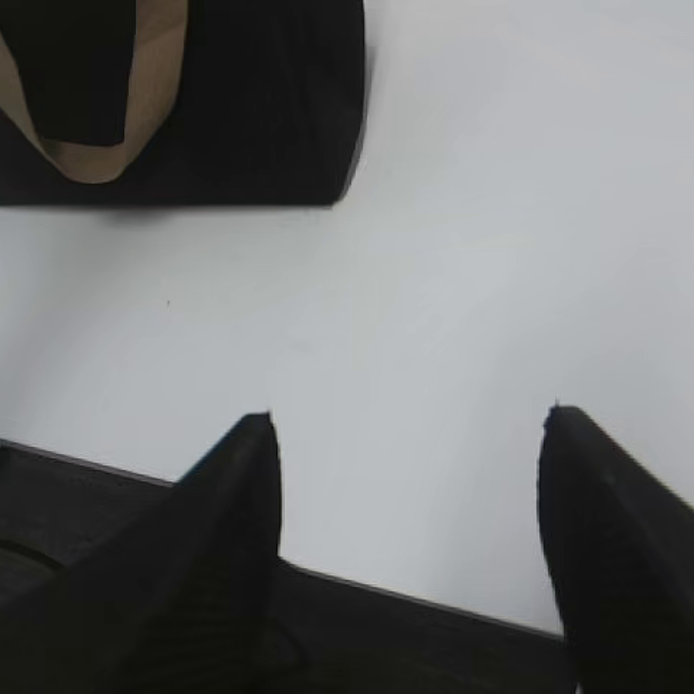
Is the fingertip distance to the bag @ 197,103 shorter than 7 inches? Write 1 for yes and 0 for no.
0
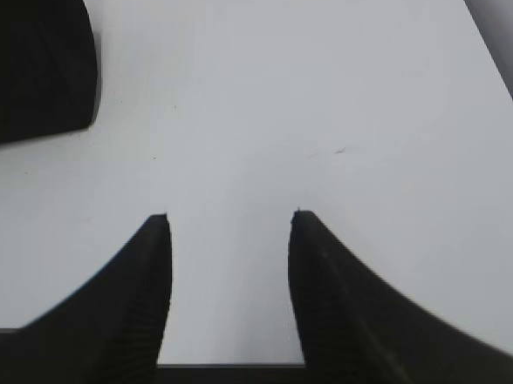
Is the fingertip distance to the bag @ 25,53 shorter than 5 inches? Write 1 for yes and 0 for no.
0
